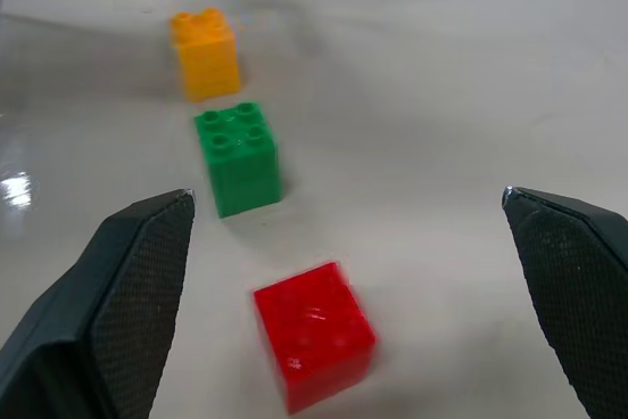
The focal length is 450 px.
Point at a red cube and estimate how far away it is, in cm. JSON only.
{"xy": [321, 339], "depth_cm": 12.8}
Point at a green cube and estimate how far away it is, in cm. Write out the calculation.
Location: (236, 134)
Opposite edges: (229, 108), (254, 208)
Size in pixels = √((254 − 229)² + (208 − 108)²) = 103 px
Real size ≈ 4.5 cm
Depth = focal length × real size ÷ size in pixels = 450 × 4.5 ÷ 103 = 19.7 cm
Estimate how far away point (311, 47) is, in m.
0.285
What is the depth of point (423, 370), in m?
0.142
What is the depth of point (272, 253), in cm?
18.5
